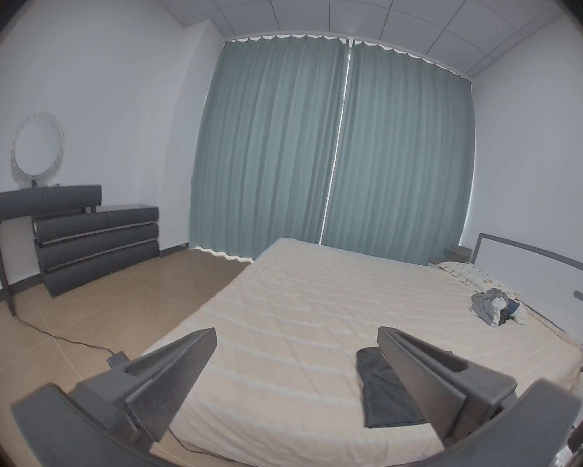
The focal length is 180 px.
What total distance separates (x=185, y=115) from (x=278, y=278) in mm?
2036

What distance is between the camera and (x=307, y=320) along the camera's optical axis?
490mm

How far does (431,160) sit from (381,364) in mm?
2114

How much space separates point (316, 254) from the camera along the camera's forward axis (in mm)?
1238

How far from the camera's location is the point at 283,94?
1.680 meters

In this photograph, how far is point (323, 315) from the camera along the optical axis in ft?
1.727

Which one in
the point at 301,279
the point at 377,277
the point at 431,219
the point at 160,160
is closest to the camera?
the point at 301,279

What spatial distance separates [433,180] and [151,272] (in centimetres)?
294.8

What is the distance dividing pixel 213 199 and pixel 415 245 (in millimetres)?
2369

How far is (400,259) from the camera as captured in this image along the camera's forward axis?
177.2cm

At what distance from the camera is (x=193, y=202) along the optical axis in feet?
6.591

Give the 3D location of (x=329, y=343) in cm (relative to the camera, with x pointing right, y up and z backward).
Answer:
(9.9, -28.3, -40.5)

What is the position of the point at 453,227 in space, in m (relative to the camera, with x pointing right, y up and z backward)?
(1.893, 0.101, -1.624)

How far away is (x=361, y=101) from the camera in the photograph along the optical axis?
61.62 inches

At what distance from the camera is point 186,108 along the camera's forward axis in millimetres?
1552

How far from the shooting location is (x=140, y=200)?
1541 mm

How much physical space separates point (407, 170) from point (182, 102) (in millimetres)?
2490

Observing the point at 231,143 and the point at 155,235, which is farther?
the point at 231,143

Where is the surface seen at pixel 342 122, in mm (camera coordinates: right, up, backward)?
(521, 1157, -1639)

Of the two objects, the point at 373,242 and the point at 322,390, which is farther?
the point at 373,242

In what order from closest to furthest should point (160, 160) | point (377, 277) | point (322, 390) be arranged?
point (322, 390)
point (377, 277)
point (160, 160)

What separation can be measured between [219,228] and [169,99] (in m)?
1.564
